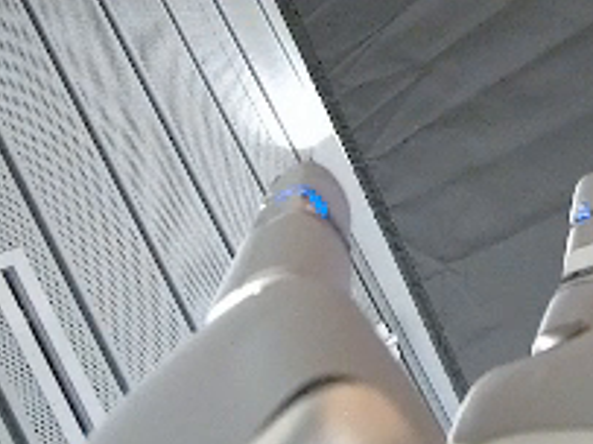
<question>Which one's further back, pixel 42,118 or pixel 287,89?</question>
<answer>pixel 287,89</answer>
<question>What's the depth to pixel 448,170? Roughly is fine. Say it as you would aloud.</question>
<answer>ninety-seven centimetres</answer>
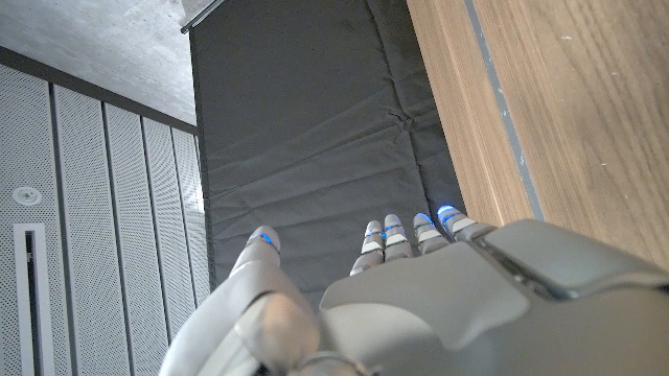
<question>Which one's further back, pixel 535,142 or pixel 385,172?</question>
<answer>pixel 385,172</answer>
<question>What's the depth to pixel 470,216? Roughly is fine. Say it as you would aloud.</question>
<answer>forty-seven centimetres</answer>
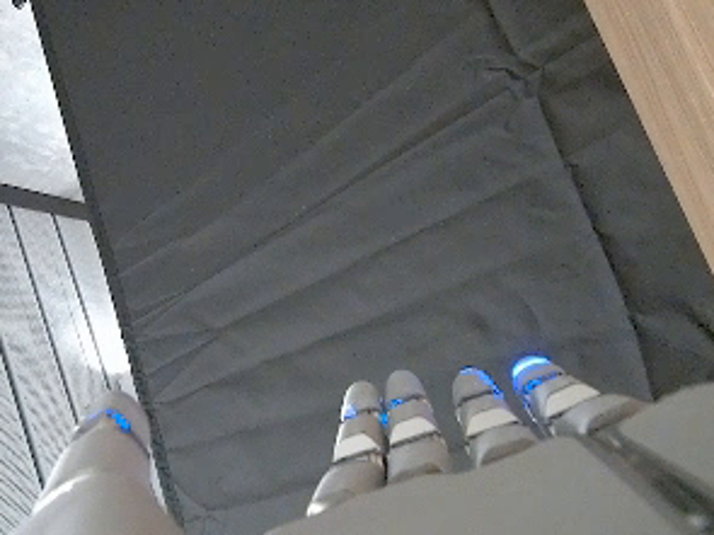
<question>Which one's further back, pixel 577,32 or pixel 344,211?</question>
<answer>pixel 344,211</answer>
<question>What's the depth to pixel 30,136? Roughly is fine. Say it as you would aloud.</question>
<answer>one hundred sixty-three centimetres</answer>
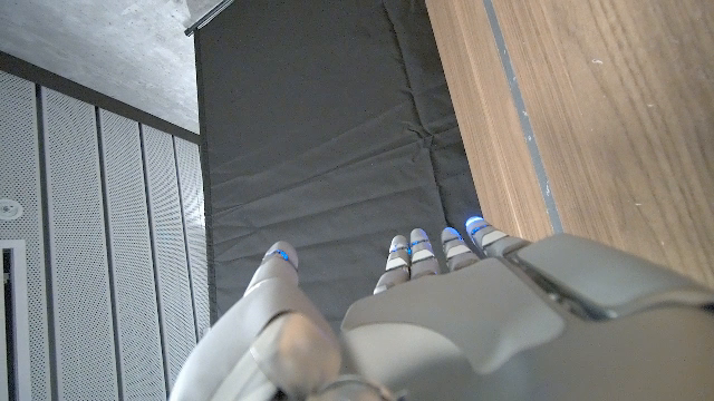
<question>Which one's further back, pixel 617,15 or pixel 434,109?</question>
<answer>pixel 434,109</answer>
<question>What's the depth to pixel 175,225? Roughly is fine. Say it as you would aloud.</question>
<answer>one hundred fifty centimetres</answer>
